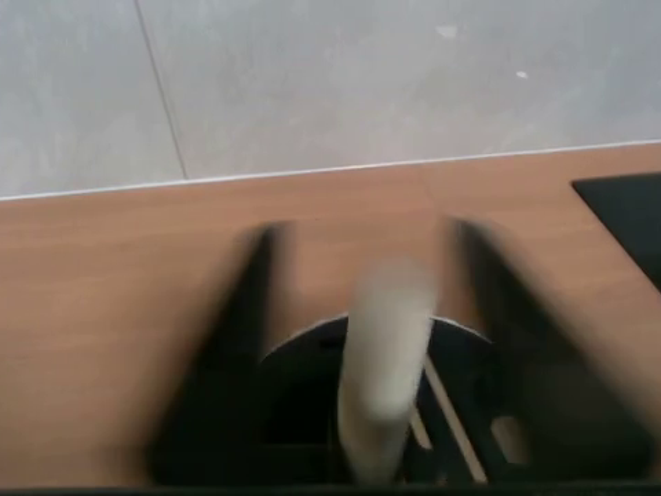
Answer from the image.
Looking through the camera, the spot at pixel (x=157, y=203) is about 22 inches away.
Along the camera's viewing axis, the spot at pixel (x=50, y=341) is 16 inches out.
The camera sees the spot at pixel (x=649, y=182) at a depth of 23 inches.
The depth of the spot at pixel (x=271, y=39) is 19 inches.
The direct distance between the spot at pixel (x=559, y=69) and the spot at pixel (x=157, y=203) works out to 22 inches.
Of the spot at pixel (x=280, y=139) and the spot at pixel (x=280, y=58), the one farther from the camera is the spot at pixel (x=280, y=139).
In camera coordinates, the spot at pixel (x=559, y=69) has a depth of 23 inches.
